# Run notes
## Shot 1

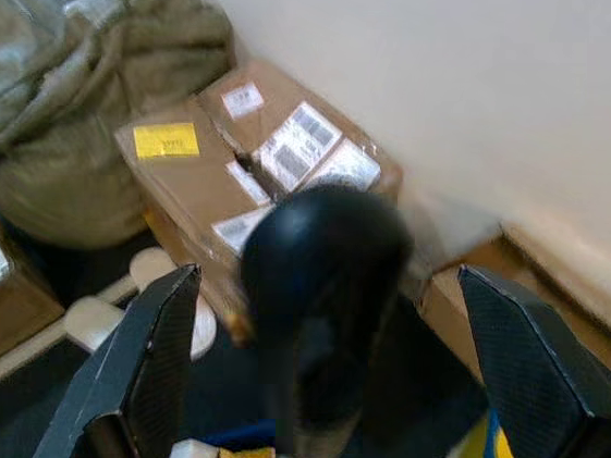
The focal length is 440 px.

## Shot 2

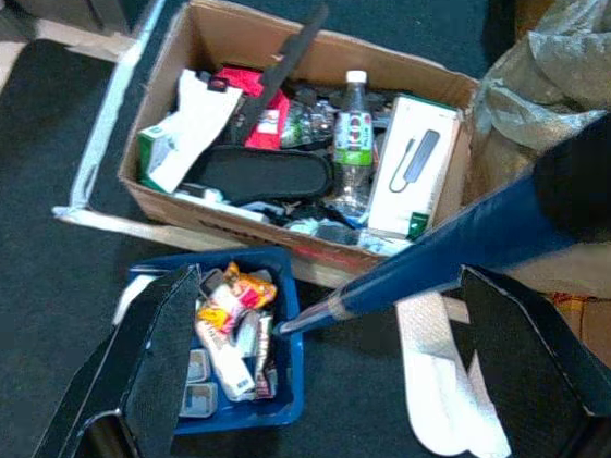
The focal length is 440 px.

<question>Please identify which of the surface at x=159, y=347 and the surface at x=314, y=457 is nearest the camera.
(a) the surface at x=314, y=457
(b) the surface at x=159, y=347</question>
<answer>(b)</answer>
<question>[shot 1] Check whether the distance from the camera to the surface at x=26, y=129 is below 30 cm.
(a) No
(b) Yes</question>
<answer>(a)</answer>
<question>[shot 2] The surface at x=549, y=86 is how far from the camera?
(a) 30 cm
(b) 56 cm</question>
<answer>(b)</answer>
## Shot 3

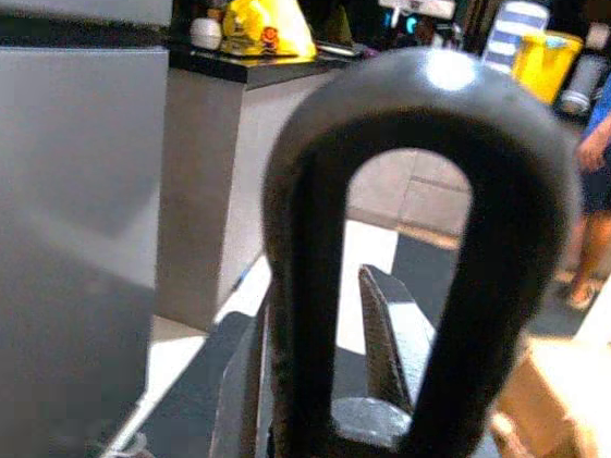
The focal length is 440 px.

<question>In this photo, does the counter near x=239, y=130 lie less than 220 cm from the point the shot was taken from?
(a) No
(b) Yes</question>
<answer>(b)</answer>
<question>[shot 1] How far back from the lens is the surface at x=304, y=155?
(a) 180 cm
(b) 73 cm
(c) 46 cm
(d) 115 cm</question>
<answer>(b)</answer>
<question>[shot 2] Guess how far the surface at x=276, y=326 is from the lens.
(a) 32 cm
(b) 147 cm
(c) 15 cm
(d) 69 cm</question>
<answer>(d)</answer>
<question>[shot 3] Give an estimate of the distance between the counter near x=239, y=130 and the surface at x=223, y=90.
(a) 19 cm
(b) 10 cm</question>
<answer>(b)</answer>
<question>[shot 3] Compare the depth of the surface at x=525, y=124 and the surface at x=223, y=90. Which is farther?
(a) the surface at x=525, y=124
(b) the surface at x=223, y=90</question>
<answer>(b)</answer>
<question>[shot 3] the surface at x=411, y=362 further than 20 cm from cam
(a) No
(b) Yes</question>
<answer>(a)</answer>
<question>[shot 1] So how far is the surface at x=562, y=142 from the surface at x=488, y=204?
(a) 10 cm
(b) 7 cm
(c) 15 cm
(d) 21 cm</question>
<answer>(c)</answer>
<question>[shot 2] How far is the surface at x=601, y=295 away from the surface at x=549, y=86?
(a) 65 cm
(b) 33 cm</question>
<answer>(b)</answer>
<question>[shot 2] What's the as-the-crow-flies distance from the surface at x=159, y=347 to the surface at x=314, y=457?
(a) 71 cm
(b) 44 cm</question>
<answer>(a)</answer>
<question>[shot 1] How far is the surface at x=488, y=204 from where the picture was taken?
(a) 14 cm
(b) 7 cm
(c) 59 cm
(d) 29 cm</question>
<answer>(c)</answer>
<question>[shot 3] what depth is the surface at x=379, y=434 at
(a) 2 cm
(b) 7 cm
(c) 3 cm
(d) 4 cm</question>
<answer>(b)</answer>
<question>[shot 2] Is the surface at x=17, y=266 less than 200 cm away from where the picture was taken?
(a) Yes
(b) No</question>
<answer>(a)</answer>
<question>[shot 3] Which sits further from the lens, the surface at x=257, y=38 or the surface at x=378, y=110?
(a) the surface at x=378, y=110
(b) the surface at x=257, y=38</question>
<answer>(b)</answer>
